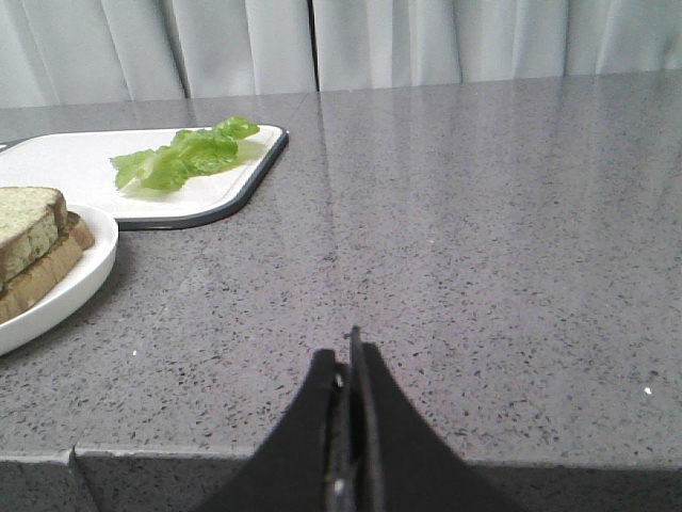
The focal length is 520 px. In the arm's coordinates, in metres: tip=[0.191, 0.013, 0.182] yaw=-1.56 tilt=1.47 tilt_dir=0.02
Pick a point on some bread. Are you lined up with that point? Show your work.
Bread: at (46, 269)
Spot straight below the gripper: below the image
Error right in the image ≈ -0.179 m
Error up in the image ≈ 0.176 m
Image right, in the arm's axes = (cos(yaw), sin(yaw)) = (cos(-1.56), sin(-1.56)) = (0.011, -1.000)
Image up, in the arm's axes = (-sin(yaw), cos(yaw)) = (1.000, 0.011)
Move = error right × image right + error up × image up = -0.179 × (0.011, -1.000) + 0.176 × (1.000, 0.011) = (0.174, 0.181) m
Target = tip + move = (0.191, 0.013) + (0.174, 0.181) = (0.365, 0.194) m
Distance to move = √(0.174² + 0.181²) = 0.251 m
Lined up (within 0.02 m)? 0.251 ≥ 0.02, so no
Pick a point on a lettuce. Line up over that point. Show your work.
Lettuce: at (197, 152)
Spot straight below the gripper: below the image
Error right in the image ≈ -0.136 m
Error up in the image ≈ 0.366 m
Image right, in the arm's axes = (cos(yaw), sin(yaw)) = (cos(-1.56), sin(-1.56)) = (0.011, -1.000)
Image up, in the arm's axes = (-sin(yaw), cos(yaw)) = (1.000, 0.011)
Move = error right × image right + error up × image up = -0.136 × (0.011, -1.000) + 0.366 × (1.000, 0.011) = (0.365, 0.140) m
Target = tip + move = (0.191, 0.013) + (0.365, 0.140) = (0.556, 0.153) m
Distance to move = √(0.365² + 0.140²) = 0.391 m
Lined up before the move (within 0.02 m)? 0.391 ≥ 0.02, so no
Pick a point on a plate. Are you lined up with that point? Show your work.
Plate: at (71, 292)
Spot straight below the gripper: below the image
Error right in the image ≈ -0.149 m
Error up in the image ≈ 0.145 m
Image right, in the arm's axes = (cos(yaw), sin(yaw)) = (cos(-1.56), sin(-1.56)) = (0.011, -1.000)
Image up, in the arm's axes = (-sin(yaw), cos(yaw)) = (1.000, 0.011)
Move = error right × image right + error up × image up = -0.149 × (0.011, -1.000) + 0.145 × (1.000, 0.011) = (0.143, 0.151) m
Target = tip + move = (0.191, 0.013) + (0.143, 0.151) = (0.334, 0.164) m
Distance to move = √(0.143² + 0.151²) = 0.208 m
Lined up (within 0.02 m)? 0.208 ≥ 0.02, so no
